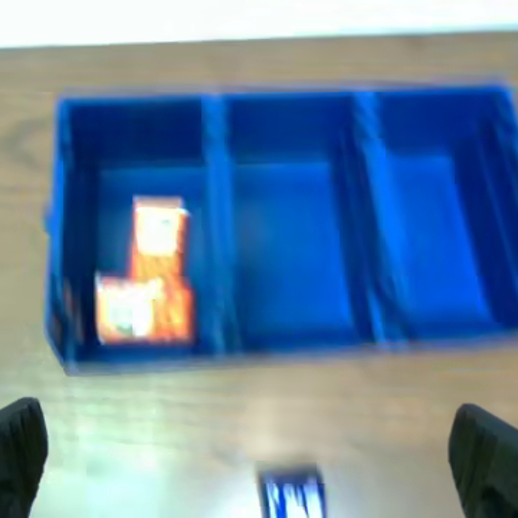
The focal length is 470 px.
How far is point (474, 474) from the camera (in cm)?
7.9
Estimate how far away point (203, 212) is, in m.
0.357
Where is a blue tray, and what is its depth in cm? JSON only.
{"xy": [373, 246], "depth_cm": 28.6}
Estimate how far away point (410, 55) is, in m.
0.420
